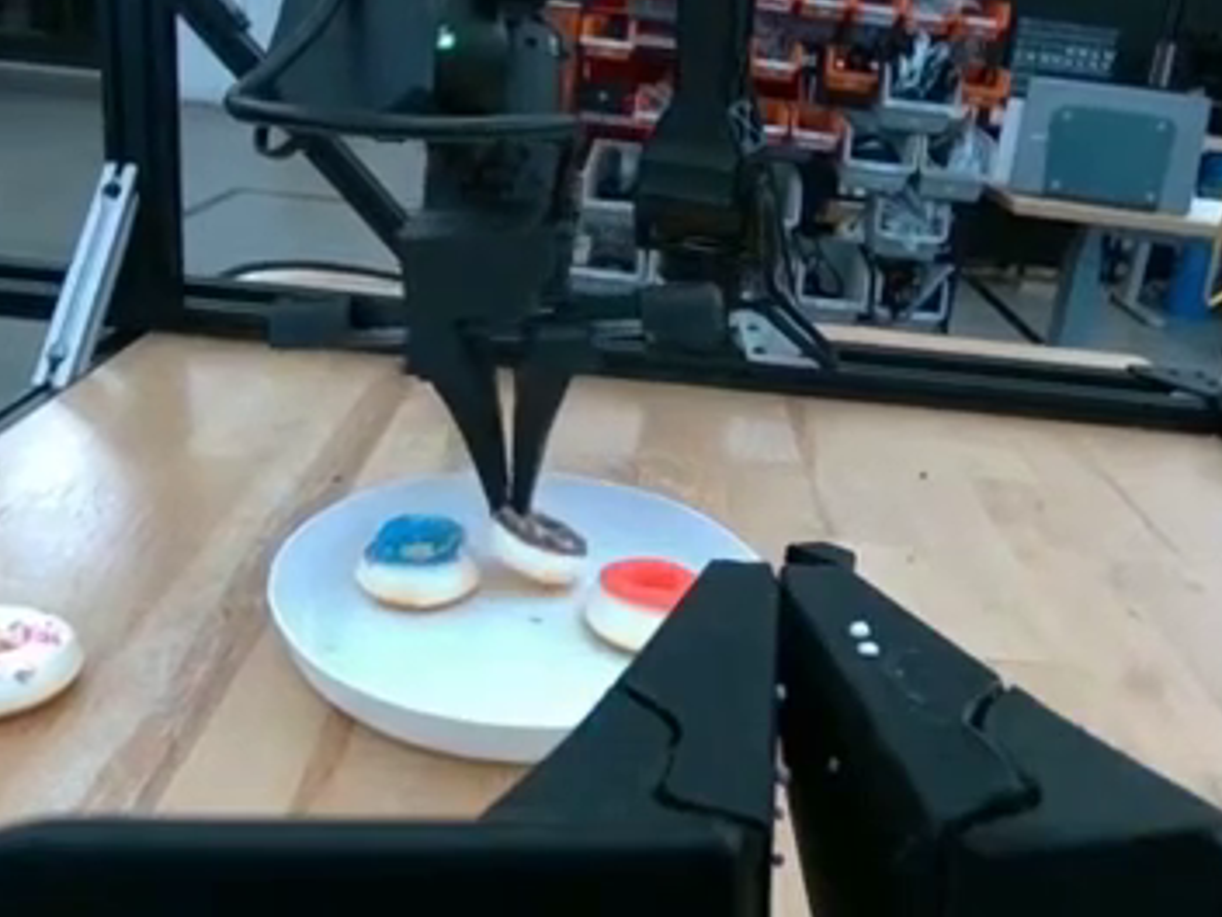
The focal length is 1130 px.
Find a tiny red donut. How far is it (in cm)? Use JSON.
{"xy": [643, 581], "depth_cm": 44.8}
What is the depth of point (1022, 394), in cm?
74.4
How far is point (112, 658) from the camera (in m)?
0.393
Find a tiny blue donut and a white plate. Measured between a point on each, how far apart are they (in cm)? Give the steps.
Tiny blue donut: pixel (421, 540), depth ≈ 45.7 cm
White plate: pixel (473, 679), depth ≈ 39.4 cm
Gap across the image ≈ 5.1 cm
Depth gap = 45.7 − 39.4 = 6.3 cm
Distance = √(gap across the image² + depth gap²) = √(5.1² + 6.3²) = 8.1 cm
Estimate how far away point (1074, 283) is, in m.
2.414
